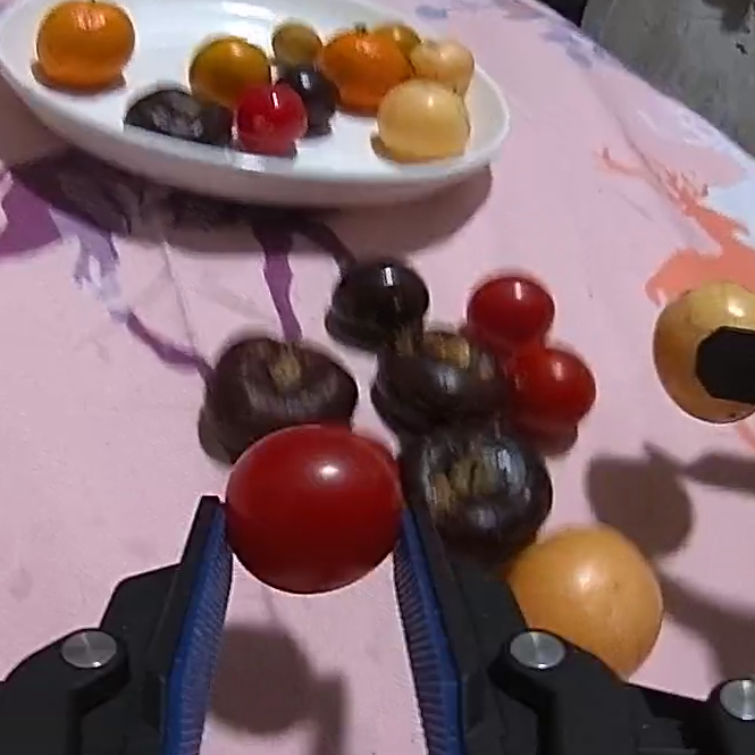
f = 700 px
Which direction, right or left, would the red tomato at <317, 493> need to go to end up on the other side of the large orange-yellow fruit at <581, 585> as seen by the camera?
Right

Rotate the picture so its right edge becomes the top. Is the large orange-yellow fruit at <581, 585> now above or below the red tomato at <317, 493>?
Above

